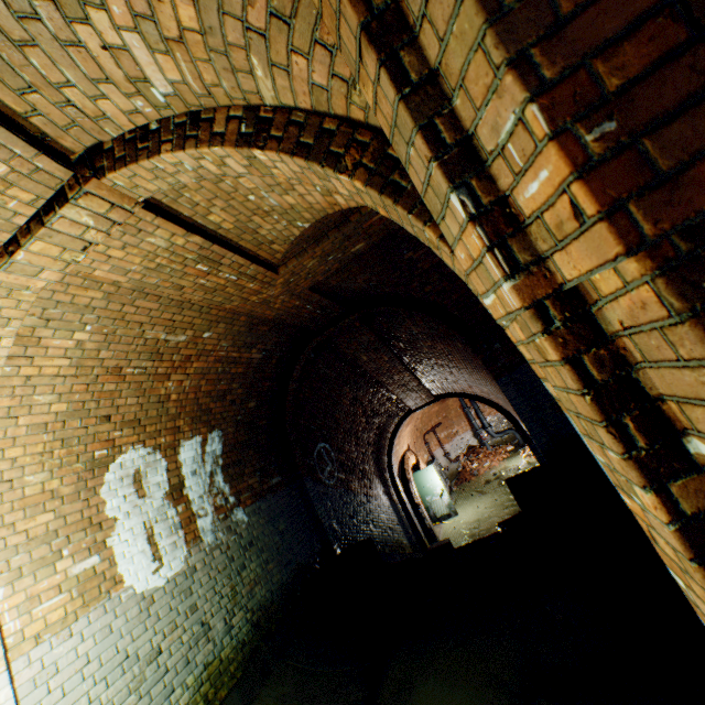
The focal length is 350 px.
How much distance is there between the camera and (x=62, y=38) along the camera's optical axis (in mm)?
1541

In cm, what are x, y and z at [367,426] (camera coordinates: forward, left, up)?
(1038, -44, -219)

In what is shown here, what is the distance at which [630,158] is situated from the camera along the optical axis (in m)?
0.66

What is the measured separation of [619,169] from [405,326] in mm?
7166

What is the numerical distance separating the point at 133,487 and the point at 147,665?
173 cm

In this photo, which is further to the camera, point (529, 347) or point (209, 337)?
point (209, 337)

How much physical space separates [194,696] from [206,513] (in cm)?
187

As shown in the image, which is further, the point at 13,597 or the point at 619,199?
the point at 13,597

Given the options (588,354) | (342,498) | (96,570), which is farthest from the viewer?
(342,498)

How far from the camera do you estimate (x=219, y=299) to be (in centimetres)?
423

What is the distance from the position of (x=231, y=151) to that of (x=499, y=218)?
58.5 inches

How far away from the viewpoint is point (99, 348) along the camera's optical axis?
3584 millimetres

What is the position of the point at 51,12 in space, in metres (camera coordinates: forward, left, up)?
(1.45, 1.24, 1.40)

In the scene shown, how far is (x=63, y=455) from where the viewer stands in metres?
3.49

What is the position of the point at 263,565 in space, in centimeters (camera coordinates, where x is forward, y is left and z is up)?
(537, 135, -325)

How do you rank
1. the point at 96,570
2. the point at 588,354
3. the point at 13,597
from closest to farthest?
the point at 588,354 < the point at 13,597 < the point at 96,570

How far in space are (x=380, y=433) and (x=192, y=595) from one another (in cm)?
740

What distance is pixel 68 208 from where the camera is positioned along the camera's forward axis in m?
2.16

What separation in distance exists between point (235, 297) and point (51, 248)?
6.90 feet

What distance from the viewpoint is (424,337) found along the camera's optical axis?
26.6 feet

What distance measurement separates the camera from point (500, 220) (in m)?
0.99

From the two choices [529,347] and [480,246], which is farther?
[529,347]

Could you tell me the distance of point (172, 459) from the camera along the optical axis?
15.5ft
